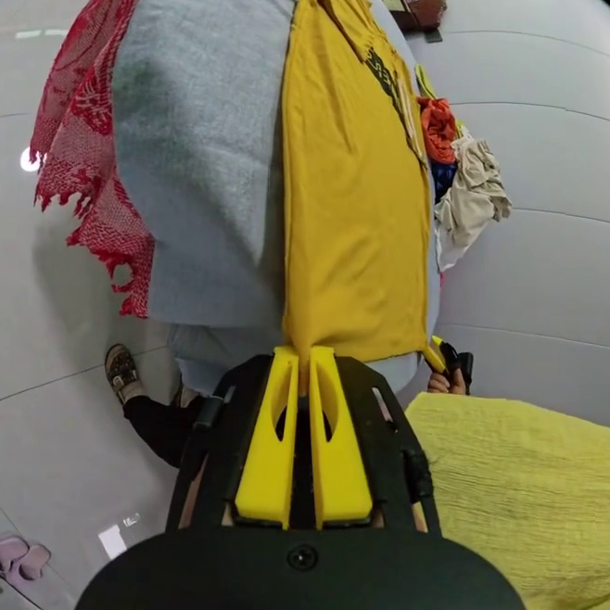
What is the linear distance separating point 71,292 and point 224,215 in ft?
3.050

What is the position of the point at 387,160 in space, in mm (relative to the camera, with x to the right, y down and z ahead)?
(164, -297, 481)

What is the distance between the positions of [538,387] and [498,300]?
23.94 inches

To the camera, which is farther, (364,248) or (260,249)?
(364,248)

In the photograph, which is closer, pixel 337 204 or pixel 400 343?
pixel 337 204

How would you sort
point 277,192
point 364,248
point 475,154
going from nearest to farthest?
point 277,192 → point 364,248 → point 475,154

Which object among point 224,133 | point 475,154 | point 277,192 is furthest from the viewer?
point 475,154

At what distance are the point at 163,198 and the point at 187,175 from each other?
0.099 ft

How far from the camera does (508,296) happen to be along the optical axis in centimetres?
123.8

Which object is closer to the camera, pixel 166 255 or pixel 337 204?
pixel 166 255

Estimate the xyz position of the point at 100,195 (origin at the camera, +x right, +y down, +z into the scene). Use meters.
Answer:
(-0.234, -0.140, 0.240)

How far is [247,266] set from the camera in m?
0.221

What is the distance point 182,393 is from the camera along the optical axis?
981mm

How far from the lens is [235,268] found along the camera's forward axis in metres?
0.225

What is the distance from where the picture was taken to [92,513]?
598 mm

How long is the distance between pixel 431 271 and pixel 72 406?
4.695 feet

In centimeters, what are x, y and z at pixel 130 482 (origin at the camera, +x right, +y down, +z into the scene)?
(-75.4, 71.1, 77.9)

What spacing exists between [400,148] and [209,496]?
0.709 m

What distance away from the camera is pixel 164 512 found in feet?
2.774

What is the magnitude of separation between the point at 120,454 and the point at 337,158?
1198 millimetres

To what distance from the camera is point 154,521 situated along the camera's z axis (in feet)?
2.639

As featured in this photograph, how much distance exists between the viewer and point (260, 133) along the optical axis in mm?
207

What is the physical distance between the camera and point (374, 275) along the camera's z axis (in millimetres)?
427
